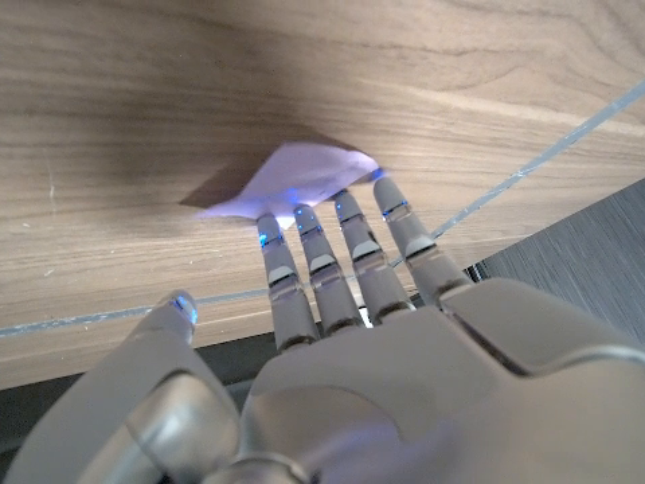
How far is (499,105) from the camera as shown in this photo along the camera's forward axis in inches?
6.05

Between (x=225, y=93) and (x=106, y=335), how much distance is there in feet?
1.00

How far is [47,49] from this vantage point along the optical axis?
7.7 cm

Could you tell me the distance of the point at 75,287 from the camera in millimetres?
192

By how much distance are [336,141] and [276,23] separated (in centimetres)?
5.8

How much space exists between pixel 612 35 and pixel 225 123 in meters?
0.16

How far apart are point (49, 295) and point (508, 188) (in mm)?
345

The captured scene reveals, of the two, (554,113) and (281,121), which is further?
(554,113)

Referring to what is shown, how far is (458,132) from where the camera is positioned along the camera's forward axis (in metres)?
0.16

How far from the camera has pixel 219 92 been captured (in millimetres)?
103

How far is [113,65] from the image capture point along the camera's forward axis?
0.281 ft

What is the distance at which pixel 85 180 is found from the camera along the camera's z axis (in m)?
0.12

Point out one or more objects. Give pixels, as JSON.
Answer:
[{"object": "note", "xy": [296, 182]}]

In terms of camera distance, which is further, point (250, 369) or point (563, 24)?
point (250, 369)

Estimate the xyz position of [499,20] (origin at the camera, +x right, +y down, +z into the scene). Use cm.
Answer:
(6.2, -7.2, 11.3)

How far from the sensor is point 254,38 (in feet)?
0.30

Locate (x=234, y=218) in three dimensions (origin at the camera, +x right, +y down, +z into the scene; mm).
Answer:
(-53, -13, 174)

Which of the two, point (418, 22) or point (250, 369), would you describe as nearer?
point (418, 22)
